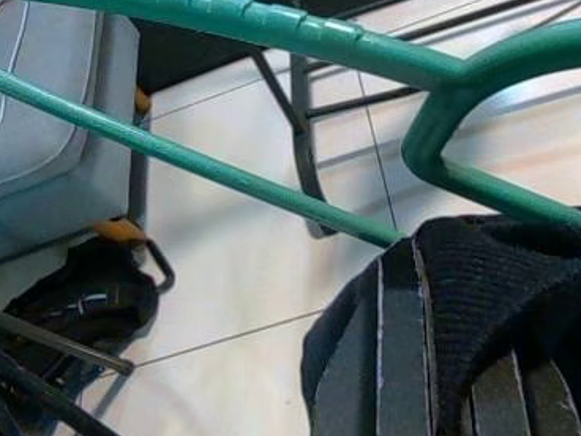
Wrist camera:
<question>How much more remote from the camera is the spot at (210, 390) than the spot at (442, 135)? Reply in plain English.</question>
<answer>Depth difference is 911 mm.</answer>
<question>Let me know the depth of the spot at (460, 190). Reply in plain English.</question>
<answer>The camera is 109 mm from the spot at (460, 190).</answer>
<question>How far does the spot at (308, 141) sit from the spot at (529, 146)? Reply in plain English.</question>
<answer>It comes to 359 mm.</answer>
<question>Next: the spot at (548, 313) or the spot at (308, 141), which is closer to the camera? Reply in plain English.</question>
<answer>The nearer one is the spot at (548, 313).</answer>
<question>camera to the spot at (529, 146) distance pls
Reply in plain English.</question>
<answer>1005 mm.</answer>
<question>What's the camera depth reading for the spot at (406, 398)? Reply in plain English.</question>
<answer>That's 69 mm.</answer>
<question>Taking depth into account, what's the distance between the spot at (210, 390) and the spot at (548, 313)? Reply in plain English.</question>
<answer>Looks like 977 mm.</answer>
